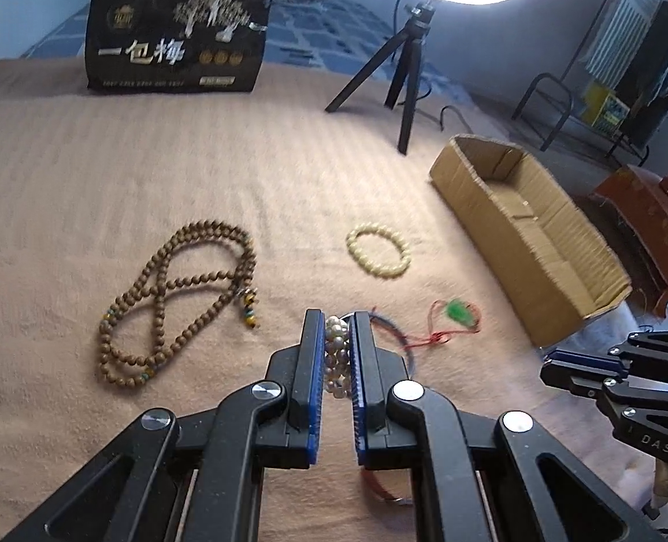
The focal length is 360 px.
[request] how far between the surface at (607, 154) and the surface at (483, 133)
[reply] I get 107.9 inches.
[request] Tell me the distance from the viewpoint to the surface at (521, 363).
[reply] The camera is 11.4 inches from the surface at (521, 363).
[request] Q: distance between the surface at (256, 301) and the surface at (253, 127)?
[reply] Around 9.2 inches.
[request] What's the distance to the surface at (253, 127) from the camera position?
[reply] Roughly 15.1 inches from the viewpoint.
